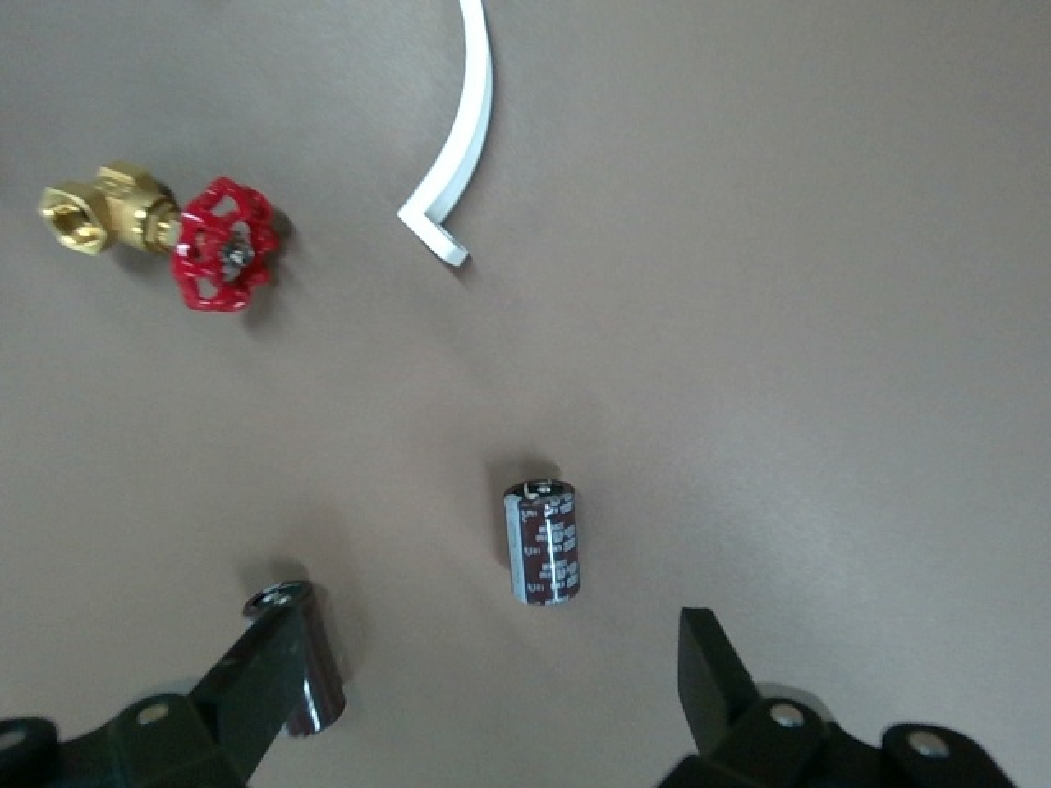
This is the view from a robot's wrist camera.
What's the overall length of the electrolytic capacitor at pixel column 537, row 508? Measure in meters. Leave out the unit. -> 0.051
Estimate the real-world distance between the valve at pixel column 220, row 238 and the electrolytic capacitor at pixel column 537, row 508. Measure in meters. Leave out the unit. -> 0.156
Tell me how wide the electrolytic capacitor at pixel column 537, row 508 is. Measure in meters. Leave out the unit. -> 0.029
